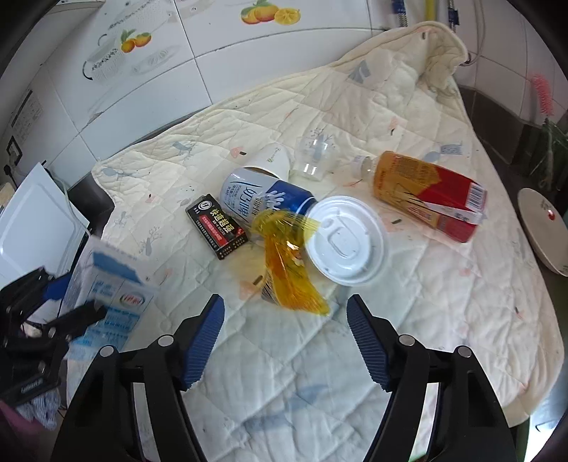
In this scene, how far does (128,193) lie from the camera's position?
16.02 inches

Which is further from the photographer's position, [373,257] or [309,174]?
[309,174]

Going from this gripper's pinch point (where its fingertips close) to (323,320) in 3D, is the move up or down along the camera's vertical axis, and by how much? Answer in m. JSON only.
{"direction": "down", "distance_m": 0.038}

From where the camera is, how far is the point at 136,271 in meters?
0.14

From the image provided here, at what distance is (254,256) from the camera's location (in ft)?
0.84

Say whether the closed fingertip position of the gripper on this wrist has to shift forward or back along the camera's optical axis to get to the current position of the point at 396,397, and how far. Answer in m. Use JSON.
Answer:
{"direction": "back", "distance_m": 0.083}

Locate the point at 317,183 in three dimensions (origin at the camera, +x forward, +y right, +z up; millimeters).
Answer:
(309, 50, 85)

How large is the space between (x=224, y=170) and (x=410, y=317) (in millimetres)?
357

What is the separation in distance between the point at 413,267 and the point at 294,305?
137 mm

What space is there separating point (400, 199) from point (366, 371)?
18.8 cm

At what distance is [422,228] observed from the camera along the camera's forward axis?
9.04 inches

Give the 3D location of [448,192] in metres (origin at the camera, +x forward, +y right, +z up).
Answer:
(0.177, 0.174, 0.052)

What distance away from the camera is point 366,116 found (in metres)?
0.26

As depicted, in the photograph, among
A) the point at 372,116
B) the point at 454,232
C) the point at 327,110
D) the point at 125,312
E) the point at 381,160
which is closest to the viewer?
the point at 125,312

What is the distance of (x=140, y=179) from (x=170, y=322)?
34.1 centimetres

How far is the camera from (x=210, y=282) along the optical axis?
248mm

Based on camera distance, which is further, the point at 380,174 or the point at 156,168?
the point at 156,168

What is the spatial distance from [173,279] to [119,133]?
1.184 ft

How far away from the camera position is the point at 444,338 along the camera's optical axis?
0.15 metres

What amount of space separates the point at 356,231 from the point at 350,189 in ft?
0.28

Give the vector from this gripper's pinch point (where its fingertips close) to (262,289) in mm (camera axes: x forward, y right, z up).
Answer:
(101, -24, -14)

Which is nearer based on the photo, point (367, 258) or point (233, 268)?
point (367, 258)

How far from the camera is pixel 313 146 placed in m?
0.33

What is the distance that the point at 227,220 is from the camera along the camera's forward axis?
0.903 ft

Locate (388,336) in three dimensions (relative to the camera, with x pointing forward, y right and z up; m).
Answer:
(0.077, 0.043, -0.039)

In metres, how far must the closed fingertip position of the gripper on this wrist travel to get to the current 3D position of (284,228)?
0.06

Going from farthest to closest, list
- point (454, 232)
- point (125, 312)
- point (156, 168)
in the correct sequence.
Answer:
1. point (156, 168)
2. point (454, 232)
3. point (125, 312)
